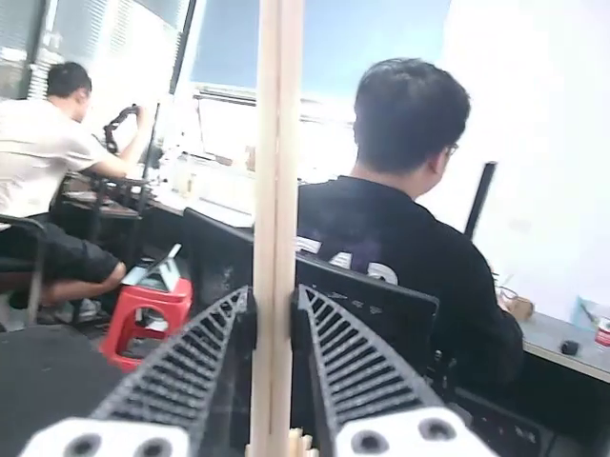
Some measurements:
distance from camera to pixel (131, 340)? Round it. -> In this image, the depth of pixel (131, 340) is roughly 1.6 metres.
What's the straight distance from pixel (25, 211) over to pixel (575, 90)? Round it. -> In the real scene, pixel (25, 211) and pixel (575, 90) are separated by 2.1 metres, point to point.
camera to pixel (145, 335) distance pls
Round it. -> Pixel (145, 335) has a depth from the camera of 1.7 metres.
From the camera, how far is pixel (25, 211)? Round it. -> The range from the camera to pixel (25, 211) is 1.5 metres.
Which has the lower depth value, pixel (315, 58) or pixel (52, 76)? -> Comparing pixel (315, 58) with pixel (52, 76), the nearer to the camera is pixel (52, 76).
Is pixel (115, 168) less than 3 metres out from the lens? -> yes
